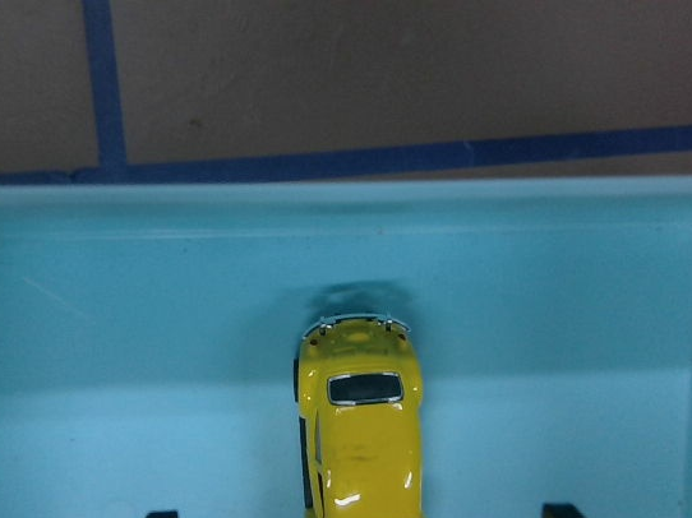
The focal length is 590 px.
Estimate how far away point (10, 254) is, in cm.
22.0
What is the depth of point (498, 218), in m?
0.227
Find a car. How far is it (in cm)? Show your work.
Pixel: (356, 370)
Edge pixels: (301, 454), (420, 449)
Span in pixels = sqrt((420 - 301)**2 + (454 - 449)**2) = 119 px
Real span ~ 4.1 cm
Depth = focal length * real span / span in pixels = 590 * 4.1 / 119 = 20.3 cm
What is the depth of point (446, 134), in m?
0.231
